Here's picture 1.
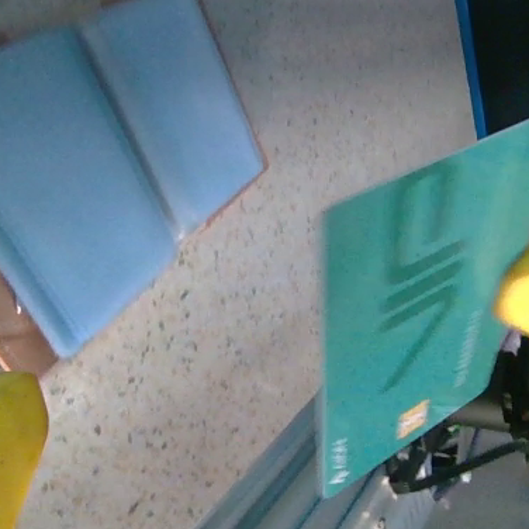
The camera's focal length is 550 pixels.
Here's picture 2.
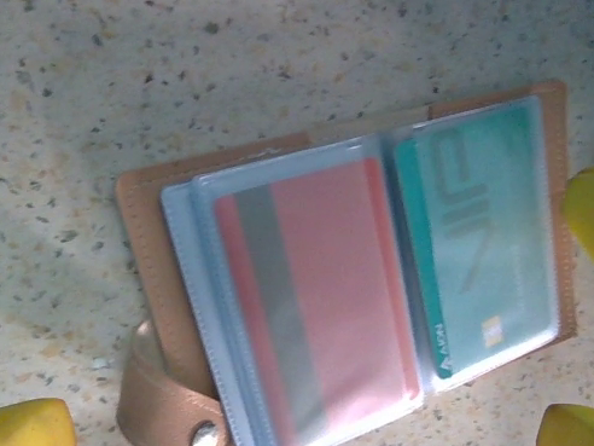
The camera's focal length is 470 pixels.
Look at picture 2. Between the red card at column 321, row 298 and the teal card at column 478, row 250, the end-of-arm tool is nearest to the red card.
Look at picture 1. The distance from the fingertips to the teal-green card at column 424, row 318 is 31 mm.
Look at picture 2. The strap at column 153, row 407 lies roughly 52 mm from the fingertips.
